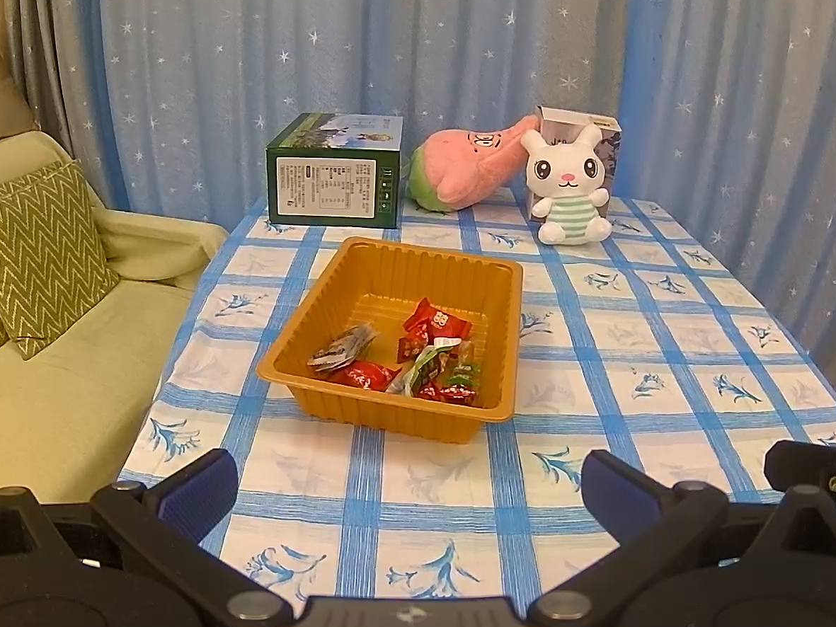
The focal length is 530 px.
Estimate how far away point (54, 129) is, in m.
1.231
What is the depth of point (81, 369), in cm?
98.6
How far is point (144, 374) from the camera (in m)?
1.001
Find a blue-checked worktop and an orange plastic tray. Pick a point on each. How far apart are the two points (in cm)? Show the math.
Blue-checked worktop: at (637, 332), depth ≈ 62.3 cm
Orange plastic tray: at (396, 261), depth ≈ 63.3 cm
Difference in the image plane ≈ 31.5 cm
Depth difference = 63.3 - 62.3 = 1.0 cm
Total distance = sqrt(difference in the image plane^2 + depth difference^2) = sqrt(31.5^2 + 1.0^2) = 31.5 cm
